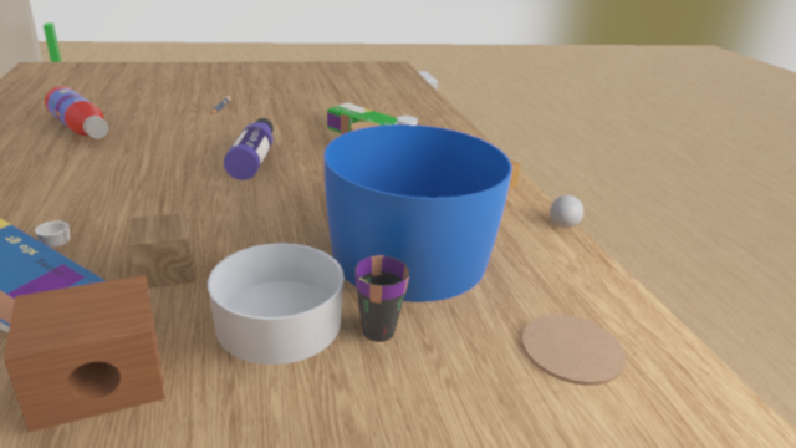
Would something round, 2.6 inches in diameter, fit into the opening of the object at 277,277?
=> yes
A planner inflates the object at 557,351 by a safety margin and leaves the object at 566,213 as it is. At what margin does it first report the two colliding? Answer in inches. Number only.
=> 6.8
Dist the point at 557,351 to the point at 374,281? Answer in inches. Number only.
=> 6.7
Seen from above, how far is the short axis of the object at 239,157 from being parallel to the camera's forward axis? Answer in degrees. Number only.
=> 89
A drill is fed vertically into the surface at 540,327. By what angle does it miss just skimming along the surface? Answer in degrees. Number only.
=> 90
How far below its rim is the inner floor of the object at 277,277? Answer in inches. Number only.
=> 1.6
